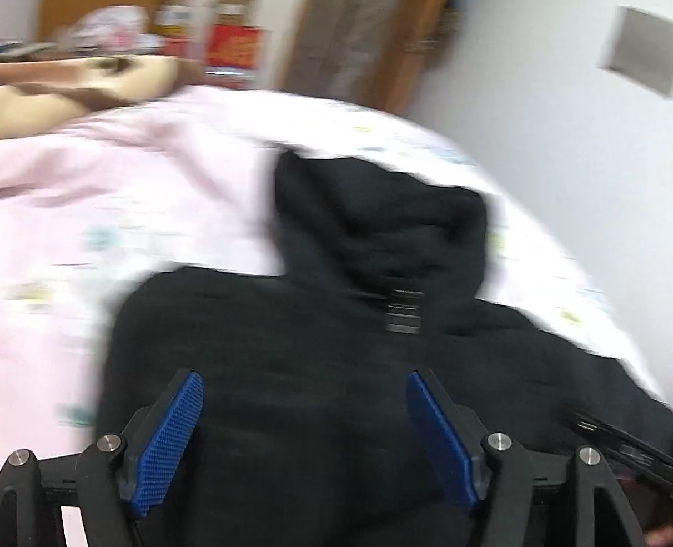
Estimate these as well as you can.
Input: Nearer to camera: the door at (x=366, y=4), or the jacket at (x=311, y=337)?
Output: jacket
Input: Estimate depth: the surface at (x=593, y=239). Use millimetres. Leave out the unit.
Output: 1097
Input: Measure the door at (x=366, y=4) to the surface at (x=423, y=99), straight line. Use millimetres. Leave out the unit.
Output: 1026
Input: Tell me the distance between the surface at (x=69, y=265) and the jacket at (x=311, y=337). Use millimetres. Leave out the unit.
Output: 242
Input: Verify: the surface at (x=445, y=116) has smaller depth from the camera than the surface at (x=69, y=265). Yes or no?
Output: no
